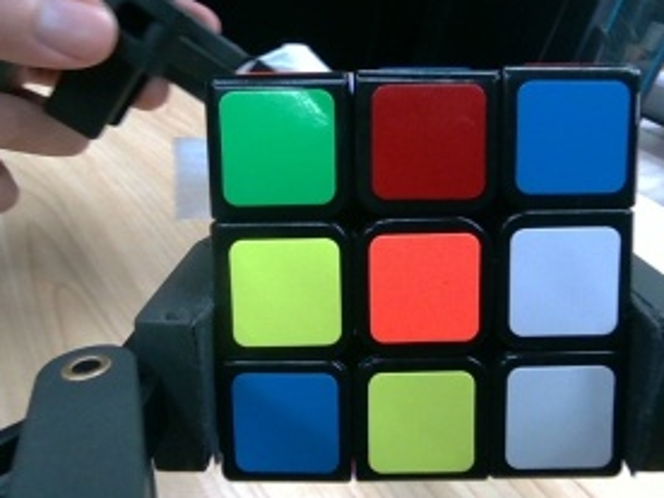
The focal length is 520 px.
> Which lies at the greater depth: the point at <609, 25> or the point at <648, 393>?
The point at <609, 25>
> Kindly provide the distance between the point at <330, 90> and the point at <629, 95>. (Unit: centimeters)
~4.0 centimetres
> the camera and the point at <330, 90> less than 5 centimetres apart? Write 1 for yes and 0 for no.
0
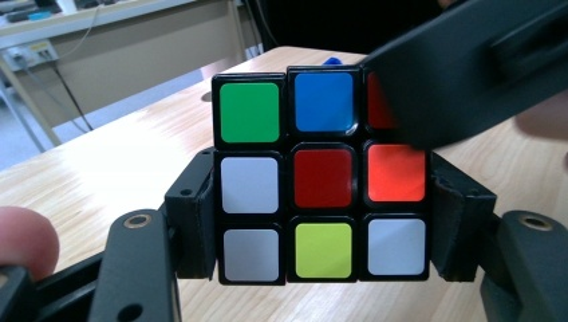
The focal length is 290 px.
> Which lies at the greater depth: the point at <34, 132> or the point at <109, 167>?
The point at <34, 132>
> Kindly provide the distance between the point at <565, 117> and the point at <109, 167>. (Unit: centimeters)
~39.6 centimetres
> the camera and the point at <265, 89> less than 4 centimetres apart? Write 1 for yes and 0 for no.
0
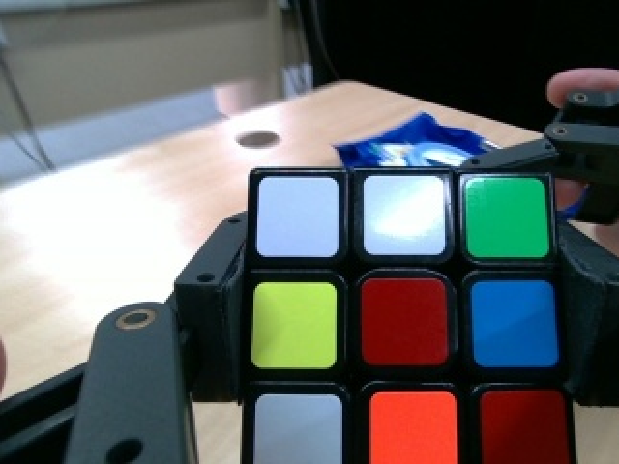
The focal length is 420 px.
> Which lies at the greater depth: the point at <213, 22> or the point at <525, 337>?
The point at <213, 22>
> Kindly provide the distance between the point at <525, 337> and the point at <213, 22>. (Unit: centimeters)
~180.2 centimetres
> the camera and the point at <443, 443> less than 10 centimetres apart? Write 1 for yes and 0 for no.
1
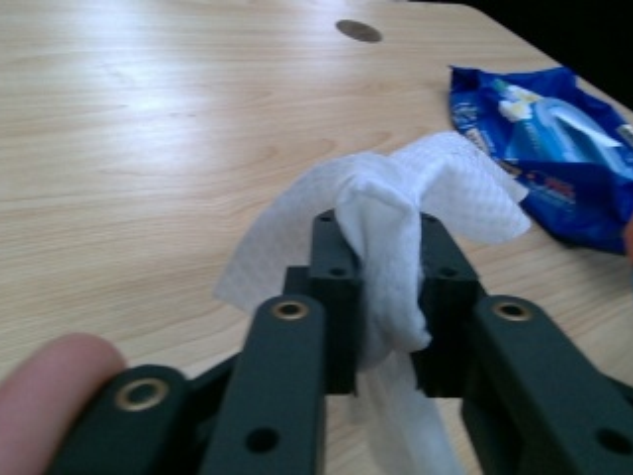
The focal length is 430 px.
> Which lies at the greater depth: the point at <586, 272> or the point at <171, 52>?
The point at <171, 52>
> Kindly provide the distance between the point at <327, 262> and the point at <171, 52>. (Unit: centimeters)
~29.5 centimetres
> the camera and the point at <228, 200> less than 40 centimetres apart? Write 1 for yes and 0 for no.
1
